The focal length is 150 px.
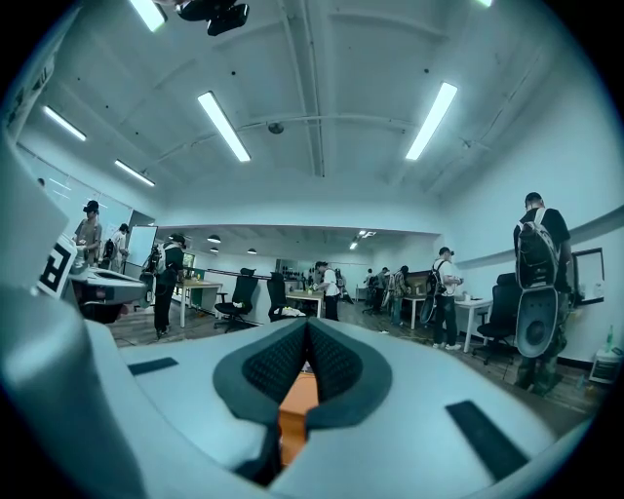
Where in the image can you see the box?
(292,411)

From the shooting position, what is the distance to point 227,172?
331.9 cm

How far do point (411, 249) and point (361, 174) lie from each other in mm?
2866

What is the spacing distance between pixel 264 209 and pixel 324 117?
2.235 metres

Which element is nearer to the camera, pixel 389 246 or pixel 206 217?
pixel 206 217

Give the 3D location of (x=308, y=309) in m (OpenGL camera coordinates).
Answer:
(-0.044, -1.831, -4.171)

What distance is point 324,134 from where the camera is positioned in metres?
2.077

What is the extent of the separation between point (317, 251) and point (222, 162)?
4.064 m

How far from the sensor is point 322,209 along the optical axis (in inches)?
119.73

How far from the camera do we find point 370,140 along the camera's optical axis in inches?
85.00

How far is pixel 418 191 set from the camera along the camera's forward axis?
2843 millimetres

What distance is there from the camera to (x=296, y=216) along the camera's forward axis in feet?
10.083

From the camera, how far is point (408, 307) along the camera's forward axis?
13.442 feet

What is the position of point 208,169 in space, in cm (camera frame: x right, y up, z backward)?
(-268.3, 207.6, -315.8)

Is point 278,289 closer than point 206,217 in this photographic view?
Yes

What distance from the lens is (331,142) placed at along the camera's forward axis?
223.3 cm

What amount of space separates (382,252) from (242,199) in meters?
4.898

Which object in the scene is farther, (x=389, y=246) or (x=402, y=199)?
(x=389, y=246)
